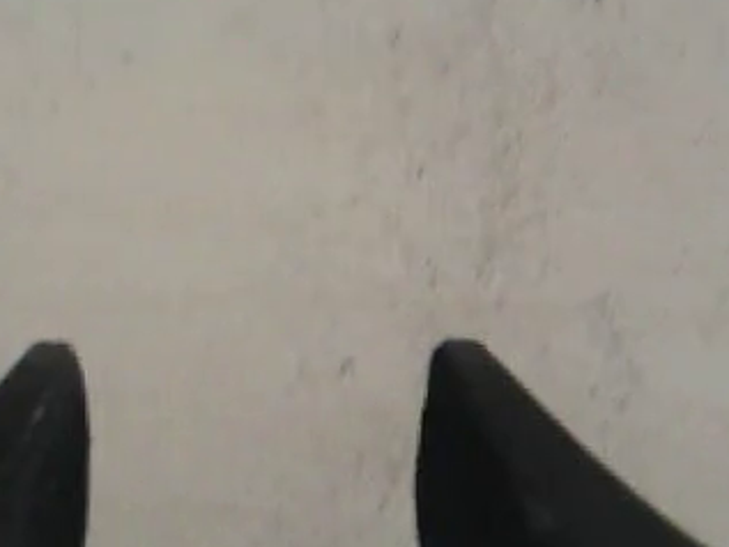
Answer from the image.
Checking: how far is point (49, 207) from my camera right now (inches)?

Close to 7.9 in.

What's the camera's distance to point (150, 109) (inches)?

8.0 in or so.

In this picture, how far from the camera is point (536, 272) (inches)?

It's 7.8 in away.

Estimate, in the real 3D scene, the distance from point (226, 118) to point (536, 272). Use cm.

roughly 6.1 cm

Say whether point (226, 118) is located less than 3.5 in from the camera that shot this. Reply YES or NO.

NO

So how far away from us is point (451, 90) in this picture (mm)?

Approximately 205 mm.

